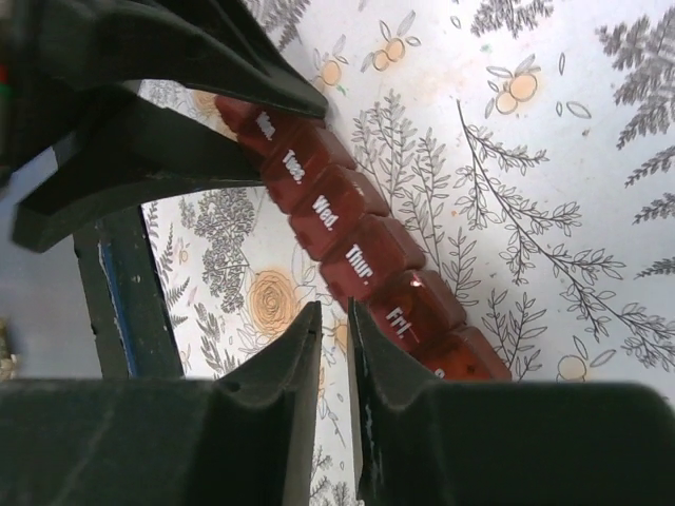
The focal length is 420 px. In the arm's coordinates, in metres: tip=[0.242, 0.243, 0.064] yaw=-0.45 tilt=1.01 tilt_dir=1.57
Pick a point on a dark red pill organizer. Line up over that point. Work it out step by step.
Dark red pill organizer: at (371, 263)
Spot straight below the gripper: (398, 299)
Error right in the picture ≈ 0.000 m
Error up in the picture ≈ 0.017 m
Picture right, in the arm's axes = (cos(yaw), sin(yaw)) = (cos(-0.45), sin(-0.45)) = (0.900, -0.435)
Picture up, in the arm's axes = (-sin(yaw), cos(yaw)) = (0.435, 0.900)
Move = error right * picture right + error up * picture up = 0.000 * (0.900, -0.435) + 0.017 * (0.435, 0.900) = (0.007, 0.015) m
Target = tip + move = (0.242, 0.243) + (0.007, 0.015) = (0.249, 0.258) m
Distance to move = sqrt(0.007^2 + 0.015^2) = 0.017 m
Lined up already (within 0.02 m)? 0.017 < 0.02, so yes
